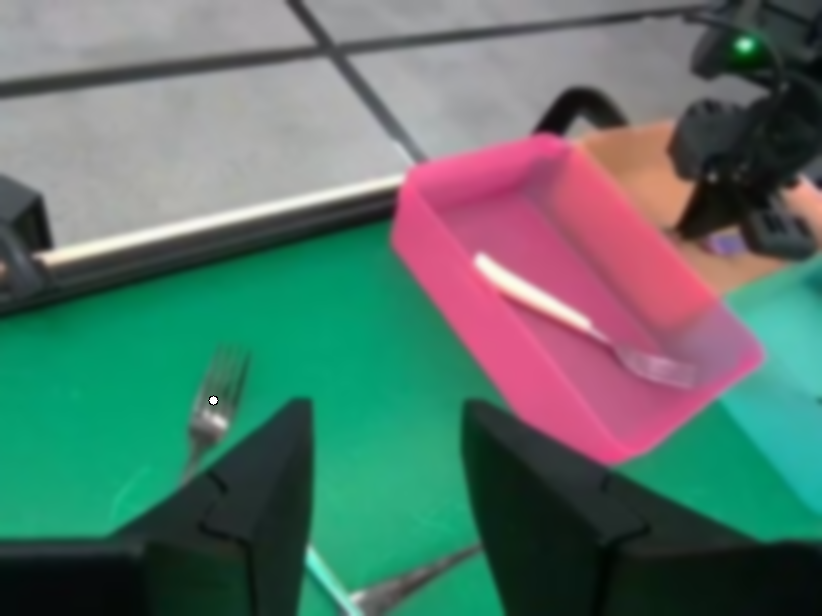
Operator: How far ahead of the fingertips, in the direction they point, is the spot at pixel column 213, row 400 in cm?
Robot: 22.6 cm.
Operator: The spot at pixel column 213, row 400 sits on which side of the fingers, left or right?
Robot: Left.
